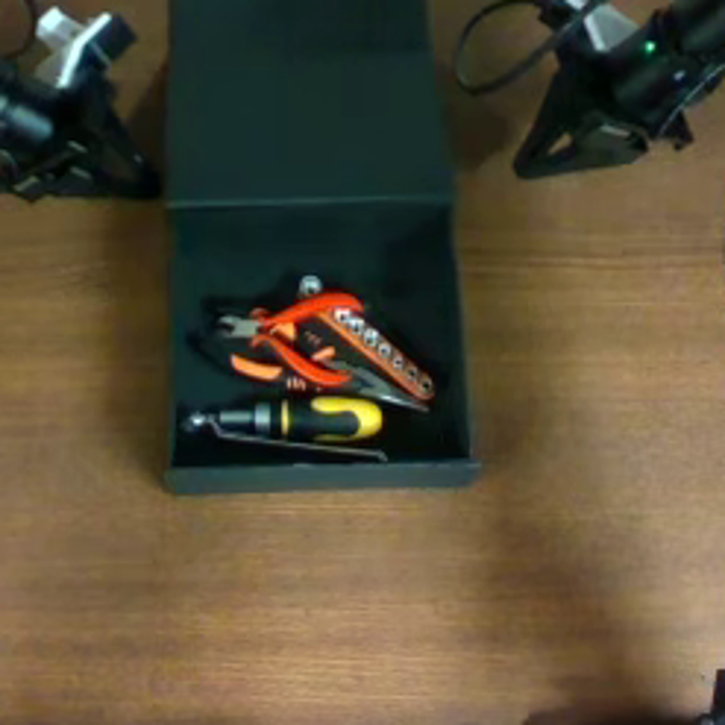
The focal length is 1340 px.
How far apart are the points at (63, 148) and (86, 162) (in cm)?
3.6
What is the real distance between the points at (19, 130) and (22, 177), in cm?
4.4
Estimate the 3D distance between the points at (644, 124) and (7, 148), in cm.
41.1
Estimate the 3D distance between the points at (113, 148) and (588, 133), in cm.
32.3
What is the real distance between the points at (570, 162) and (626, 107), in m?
0.059
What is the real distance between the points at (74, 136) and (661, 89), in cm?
37.0
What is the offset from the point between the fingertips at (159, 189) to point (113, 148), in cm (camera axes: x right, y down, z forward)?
-3.2, -2.8, -1.3
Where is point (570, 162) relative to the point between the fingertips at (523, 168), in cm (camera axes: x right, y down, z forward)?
2.3, -0.2, -4.2
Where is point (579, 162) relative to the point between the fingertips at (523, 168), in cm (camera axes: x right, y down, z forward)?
2.8, -0.2, -4.2
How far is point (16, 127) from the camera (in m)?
0.868
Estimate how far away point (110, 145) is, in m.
0.939
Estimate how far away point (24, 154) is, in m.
0.882
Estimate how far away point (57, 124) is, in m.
0.880
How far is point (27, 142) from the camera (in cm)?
87.6
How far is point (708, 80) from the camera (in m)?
0.838
